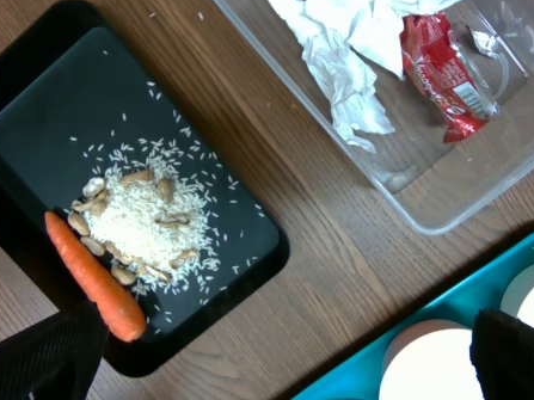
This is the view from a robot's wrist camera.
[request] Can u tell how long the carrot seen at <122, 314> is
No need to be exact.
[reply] 13 centimetres.
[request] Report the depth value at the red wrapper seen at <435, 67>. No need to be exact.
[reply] 31 centimetres.
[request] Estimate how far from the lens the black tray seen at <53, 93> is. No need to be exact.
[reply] 33 centimetres.
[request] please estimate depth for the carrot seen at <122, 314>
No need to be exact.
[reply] 33 centimetres.
